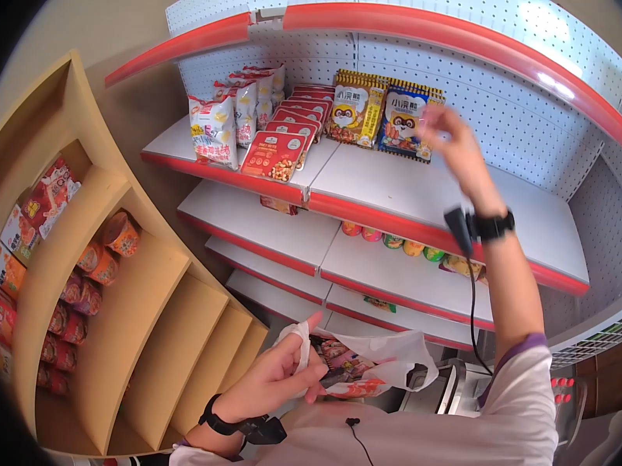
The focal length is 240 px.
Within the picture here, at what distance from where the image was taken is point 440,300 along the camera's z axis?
24.71 inches

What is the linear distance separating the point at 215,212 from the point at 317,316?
0.74 meters

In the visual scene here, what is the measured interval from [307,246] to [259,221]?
0.20 meters

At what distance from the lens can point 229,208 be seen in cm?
87.0

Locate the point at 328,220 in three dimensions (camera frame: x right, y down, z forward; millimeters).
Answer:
(60, -42, 803)

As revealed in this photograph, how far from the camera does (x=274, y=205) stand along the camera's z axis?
32.95 inches

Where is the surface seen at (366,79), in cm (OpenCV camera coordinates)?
(12.3, -35.9, 46.0)

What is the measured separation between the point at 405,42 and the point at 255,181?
45.1cm

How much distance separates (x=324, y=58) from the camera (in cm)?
47.3

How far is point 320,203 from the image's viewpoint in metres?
0.44

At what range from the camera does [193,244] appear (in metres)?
1.11

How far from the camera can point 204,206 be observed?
2.900ft

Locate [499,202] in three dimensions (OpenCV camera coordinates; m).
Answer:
(0.223, -0.036, 0.217)

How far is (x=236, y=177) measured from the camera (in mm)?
501

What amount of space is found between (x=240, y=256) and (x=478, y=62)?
3.699 ft

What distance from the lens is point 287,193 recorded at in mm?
468

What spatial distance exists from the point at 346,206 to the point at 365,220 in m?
0.04

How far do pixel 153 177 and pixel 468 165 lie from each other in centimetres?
106.3
